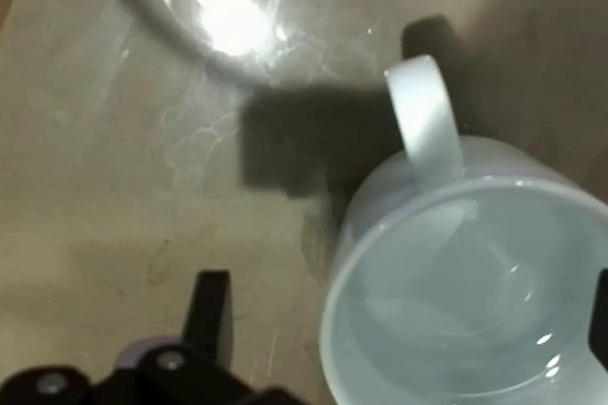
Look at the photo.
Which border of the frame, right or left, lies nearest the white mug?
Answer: right
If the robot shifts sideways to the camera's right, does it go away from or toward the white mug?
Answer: toward
